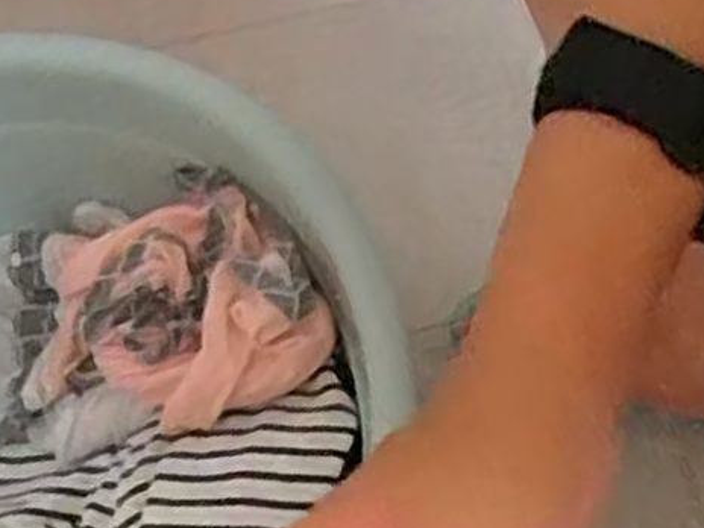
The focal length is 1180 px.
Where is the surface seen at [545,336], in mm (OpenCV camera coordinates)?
(51, 19, 308)

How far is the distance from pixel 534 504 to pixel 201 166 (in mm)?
500

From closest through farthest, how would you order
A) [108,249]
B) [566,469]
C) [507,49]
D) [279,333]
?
1. [566,469]
2. [279,333]
3. [108,249]
4. [507,49]

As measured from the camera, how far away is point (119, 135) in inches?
30.71

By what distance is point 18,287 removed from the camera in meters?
0.849

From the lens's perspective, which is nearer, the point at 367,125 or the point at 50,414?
the point at 50,414

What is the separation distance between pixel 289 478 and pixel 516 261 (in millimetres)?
360

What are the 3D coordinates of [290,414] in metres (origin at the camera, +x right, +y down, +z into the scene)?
(-0.035, 0.086, 0.670)

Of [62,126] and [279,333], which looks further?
[62,126]

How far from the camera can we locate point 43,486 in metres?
0.745

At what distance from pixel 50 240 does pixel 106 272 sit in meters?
0.132

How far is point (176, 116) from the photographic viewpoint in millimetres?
735

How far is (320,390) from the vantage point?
68.5 centimetres

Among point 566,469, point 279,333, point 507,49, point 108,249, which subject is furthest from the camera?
point 507,49

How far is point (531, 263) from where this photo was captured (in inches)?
12.50

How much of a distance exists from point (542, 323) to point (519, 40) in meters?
0.722

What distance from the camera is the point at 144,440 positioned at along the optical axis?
2.307ft

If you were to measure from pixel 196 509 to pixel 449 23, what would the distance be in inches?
19.90

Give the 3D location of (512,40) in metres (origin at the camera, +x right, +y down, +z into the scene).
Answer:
(0.135, -0.189, 0.995)

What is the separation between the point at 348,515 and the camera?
29.6 centimetres

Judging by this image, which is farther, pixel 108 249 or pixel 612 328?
pixel 108 249

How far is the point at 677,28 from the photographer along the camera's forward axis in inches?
14.58

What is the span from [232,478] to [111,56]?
0.269 meters
